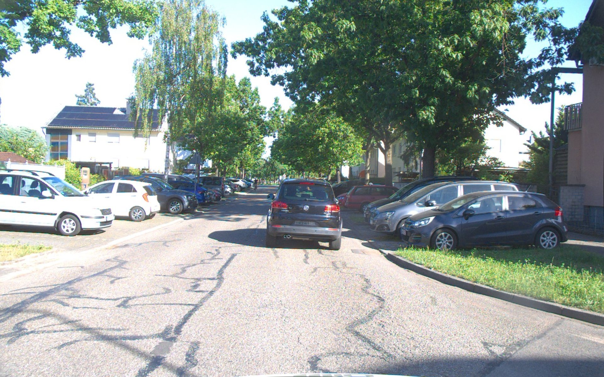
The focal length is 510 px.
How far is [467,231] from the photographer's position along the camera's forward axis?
12.3 meters

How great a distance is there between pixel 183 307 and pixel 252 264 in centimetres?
336

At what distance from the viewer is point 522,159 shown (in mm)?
44903

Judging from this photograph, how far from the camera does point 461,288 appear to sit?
823 cm

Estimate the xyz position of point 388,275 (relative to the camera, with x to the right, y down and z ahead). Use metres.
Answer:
(1.43, 1.51, 8.87)

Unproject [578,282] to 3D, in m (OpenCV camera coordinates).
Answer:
(3.98, 1.35, 7.45)

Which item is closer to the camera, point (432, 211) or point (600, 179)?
point (432, 211)

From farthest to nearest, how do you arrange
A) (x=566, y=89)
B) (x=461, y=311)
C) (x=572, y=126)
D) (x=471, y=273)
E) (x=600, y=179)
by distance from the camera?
(x=572, y=126) > (x=600, y=179) > (x=566, y=89) > (x=471, y=273) > (x=461, y=311)

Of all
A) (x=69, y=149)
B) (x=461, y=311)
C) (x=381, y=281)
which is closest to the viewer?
(x=461, y=311)

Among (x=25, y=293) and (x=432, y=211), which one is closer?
(x=25, y=293)

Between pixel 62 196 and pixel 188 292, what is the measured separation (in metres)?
8.73

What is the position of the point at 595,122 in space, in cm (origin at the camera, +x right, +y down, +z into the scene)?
(1142, -236, 2011)

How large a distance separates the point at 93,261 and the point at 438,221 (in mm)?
7874

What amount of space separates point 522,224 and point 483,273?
432 cm

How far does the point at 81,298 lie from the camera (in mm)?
6719

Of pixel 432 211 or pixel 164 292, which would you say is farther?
pixel 432 211

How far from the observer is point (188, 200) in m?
24.4

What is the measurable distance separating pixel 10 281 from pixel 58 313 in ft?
10.0

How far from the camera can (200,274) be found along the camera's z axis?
8.60 m

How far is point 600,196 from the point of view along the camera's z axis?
19.8 m

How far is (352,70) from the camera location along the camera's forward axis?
19.3m

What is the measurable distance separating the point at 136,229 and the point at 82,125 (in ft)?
143

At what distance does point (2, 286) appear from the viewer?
317 inches
